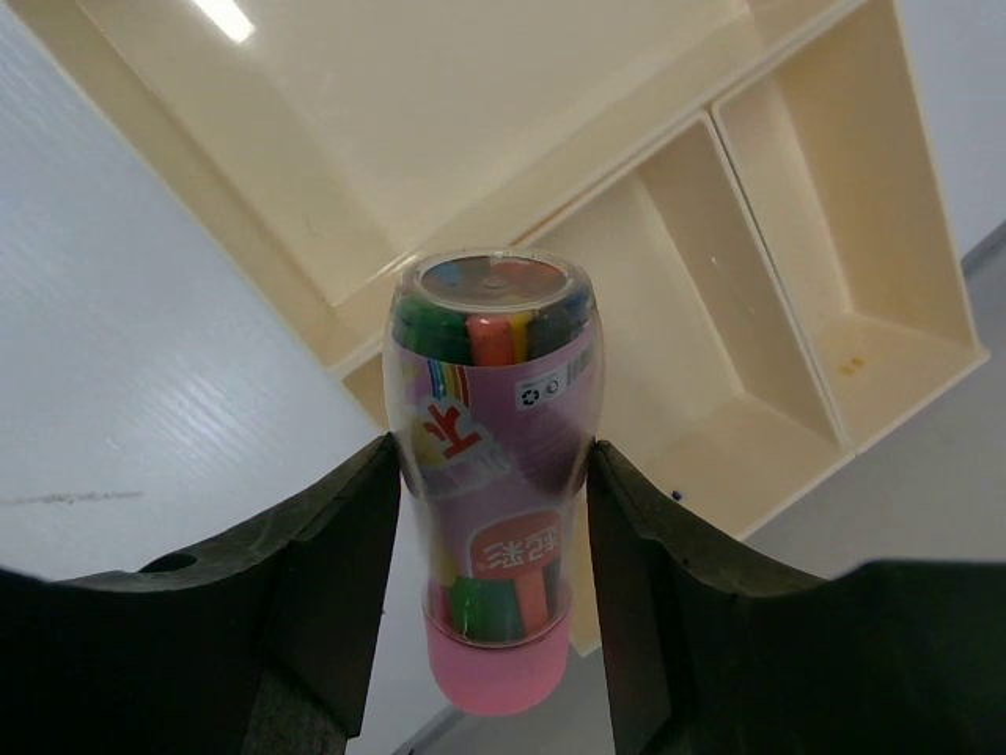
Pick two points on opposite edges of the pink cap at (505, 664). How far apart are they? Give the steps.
True size ≈ 3.5 cm
Edge pixels: (432, 666), (565, 663)
Size in the image = √((565 − 432)² + (666 − 663)²) = 133 px
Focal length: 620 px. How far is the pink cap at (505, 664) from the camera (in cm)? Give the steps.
Distance from the camera = focal length × true size ÷ size in the image = 620 × 3.5 ÷ 133 = 16.3 cm
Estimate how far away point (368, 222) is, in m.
0.24
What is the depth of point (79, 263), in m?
0.23
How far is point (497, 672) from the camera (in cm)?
14.9
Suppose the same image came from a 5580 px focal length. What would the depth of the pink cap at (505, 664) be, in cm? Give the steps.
Distance from the camera = focal length × true size ÷ size in the image = 5580 × 3.5 ÷ 133 = 146.8 cm
